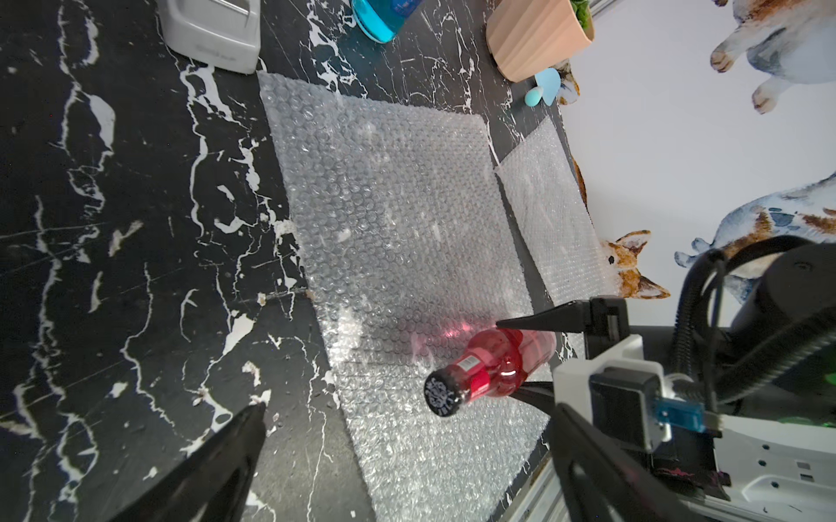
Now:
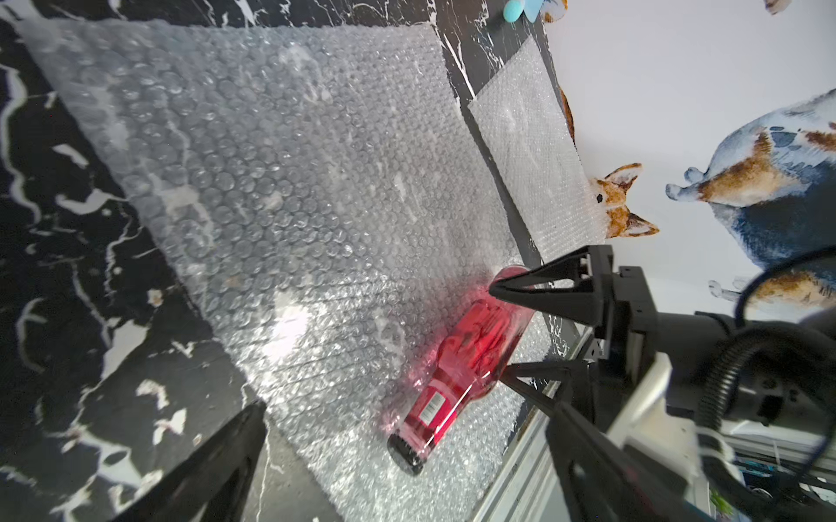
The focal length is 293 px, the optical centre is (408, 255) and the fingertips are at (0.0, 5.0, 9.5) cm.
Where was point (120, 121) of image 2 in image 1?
[255, 171]
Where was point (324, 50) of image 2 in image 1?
[387, 124]
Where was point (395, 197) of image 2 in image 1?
[432, 242]
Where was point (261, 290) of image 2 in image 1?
[330, 304]
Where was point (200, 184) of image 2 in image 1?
[299, 219]
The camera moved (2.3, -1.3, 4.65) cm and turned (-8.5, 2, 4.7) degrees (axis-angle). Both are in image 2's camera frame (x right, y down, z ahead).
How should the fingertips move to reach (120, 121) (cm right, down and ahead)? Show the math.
Match in image 1: (255, 171)
Lens distortion: small
Without the rotation = (255, 171) rotated by (8.5, -2, -4.7) degrees = (224, 134)
Shift in x = 224 − 120 = 104 px
Pixels from centre = 224 − 408 = -184 px
Depth = (focal length × move right − pixels from centre × move ahead) / shift = (293 × 2.3 − (-184) × 4.65) / 104 = (673.9 − (-855.6)) / 104 = 1529.5 / 104 = 14.7 cm
Right of the camera ≈ -14.5 cm
Down from the camera ≈ -6.3 cm
Offset = (right, down, depth) − fingertips = (-14.5, -6.3, 14.7) − (0.0, 5.0, 9.5) = (-14.5, -11.3, 5.2) cm
Between the fingers? no
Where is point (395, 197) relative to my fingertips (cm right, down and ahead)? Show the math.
Match in image 1: (432, 242)
Lens distortion: small
Without the rotation = (432, 242) rotated by (8.5, -2, -4.7) degrees = (419, 196)
Shift in x = 419 − 395 = 24 px
Pixels from centre = 419 − 408 = 11 px
Depth = (focal length × move right − pixels from centre × move ahead) / shift = (293 × 2.3 − 11 × 4.65) / 24 = (673.9 − 51.15) / 24 = 622.75 / 24 = 25.9 cm
Right of the camera ≈ -1.2 cm
Down from the camera ≈ -4.8 cm
Offset = (right, down, depth) − fingertips = (-1.2, -4.8, 25.9) − (0.0, 5.0, 9.5) = (-1.2, -9.8, 16.4) cm
Between the fingers? no
